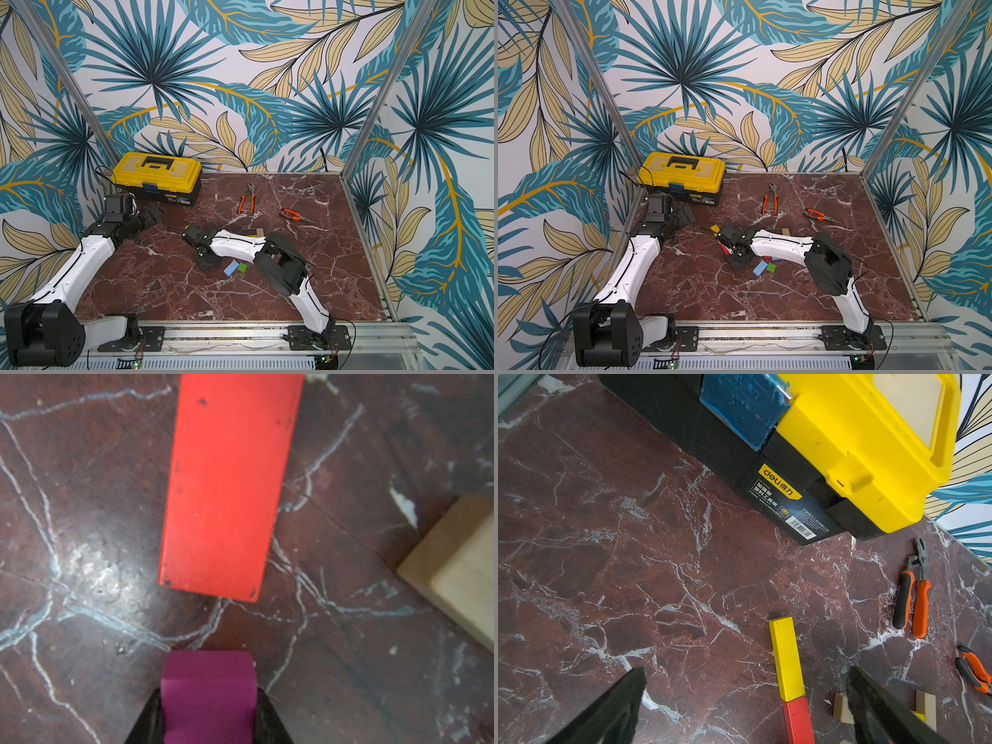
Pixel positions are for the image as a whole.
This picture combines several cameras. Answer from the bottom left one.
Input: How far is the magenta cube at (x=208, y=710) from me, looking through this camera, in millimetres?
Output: 81 millimetres
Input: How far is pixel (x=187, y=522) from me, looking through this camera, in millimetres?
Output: 68 millimetres
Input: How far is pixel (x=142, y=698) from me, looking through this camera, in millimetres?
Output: 95 millimetres
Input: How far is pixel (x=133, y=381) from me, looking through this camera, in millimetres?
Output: 71 millimetres
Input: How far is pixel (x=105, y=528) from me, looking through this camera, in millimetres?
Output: 79 millimetres
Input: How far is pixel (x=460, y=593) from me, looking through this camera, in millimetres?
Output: 83 millimetres
